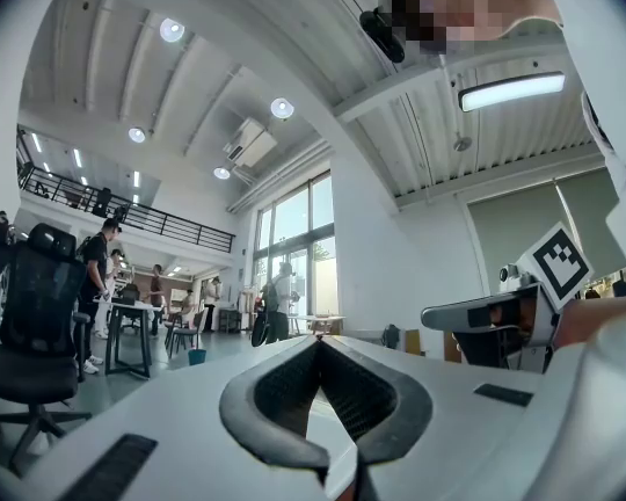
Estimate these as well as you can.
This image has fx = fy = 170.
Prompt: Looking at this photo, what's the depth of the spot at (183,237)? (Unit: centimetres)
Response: Approximately 539.7 centimetres.

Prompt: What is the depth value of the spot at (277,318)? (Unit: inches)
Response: About 92.5 inches from the camera.

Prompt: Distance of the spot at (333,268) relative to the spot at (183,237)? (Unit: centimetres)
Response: roughly 525.4 centimetres

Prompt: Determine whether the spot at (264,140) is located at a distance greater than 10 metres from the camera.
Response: no

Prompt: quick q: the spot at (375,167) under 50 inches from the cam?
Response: no

